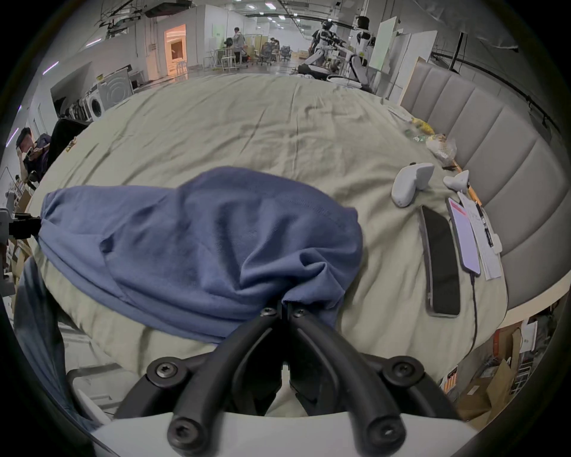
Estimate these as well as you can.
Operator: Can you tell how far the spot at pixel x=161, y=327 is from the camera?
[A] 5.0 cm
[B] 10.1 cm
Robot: B
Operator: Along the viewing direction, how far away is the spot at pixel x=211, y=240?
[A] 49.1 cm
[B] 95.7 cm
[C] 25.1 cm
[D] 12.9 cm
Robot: D
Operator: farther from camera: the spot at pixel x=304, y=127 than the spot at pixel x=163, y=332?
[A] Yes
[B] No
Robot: A
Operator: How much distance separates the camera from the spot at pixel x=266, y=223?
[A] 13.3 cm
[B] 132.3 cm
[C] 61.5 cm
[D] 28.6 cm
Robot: A
